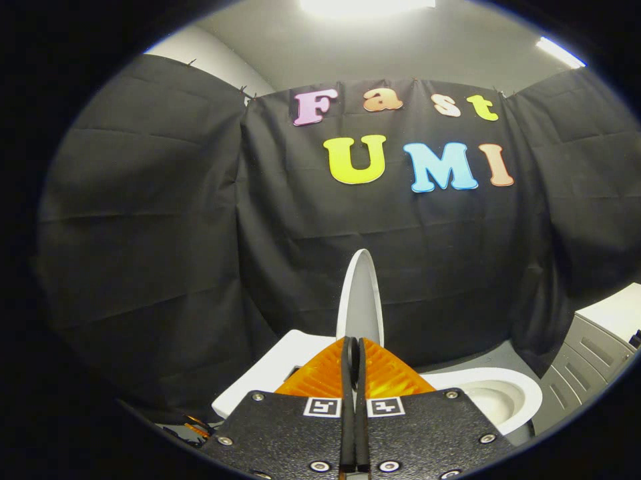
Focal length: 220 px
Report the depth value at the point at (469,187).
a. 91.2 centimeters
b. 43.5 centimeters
a
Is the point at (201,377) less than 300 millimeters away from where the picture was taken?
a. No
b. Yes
a
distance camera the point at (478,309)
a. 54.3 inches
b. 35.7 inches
b
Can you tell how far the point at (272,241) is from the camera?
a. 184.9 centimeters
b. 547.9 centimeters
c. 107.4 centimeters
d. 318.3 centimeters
c
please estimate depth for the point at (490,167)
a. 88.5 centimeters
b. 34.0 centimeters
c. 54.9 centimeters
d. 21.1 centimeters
a
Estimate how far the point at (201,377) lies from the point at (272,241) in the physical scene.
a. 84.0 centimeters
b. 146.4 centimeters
a
